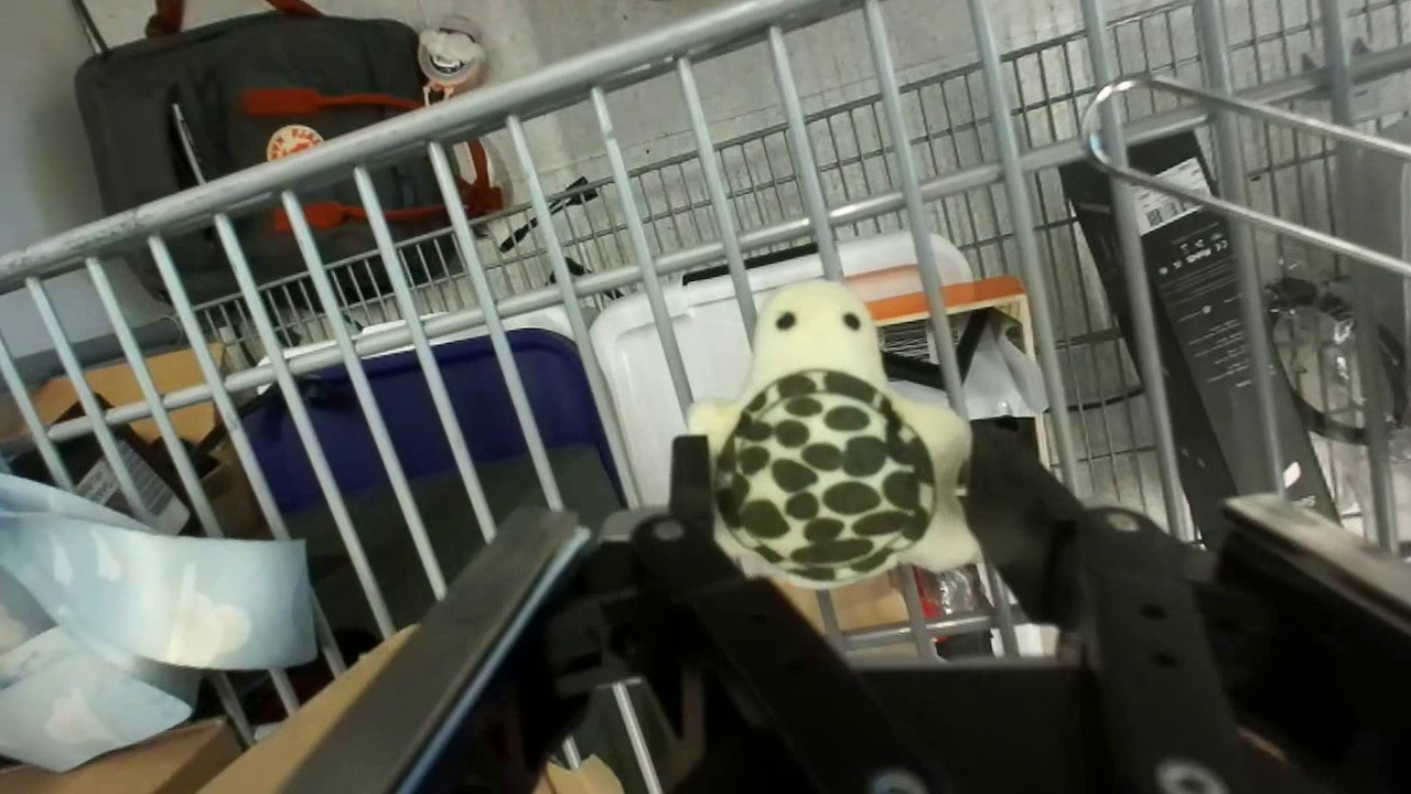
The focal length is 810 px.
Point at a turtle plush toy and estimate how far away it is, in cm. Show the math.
Location: (840, 455)
Endpoints: (807, 283), (852, 580)
Size in pixels = √((852 - 807)² + (580 - 283)²) = 300 px
Physical size ≈ 6.2 cm
Depth = focal length · physical size / size in pixels = 810 · 6.2 / 300 = 16.7 cm
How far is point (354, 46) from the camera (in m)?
0.816
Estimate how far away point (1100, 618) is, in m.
0.107
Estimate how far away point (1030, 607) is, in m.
0.146
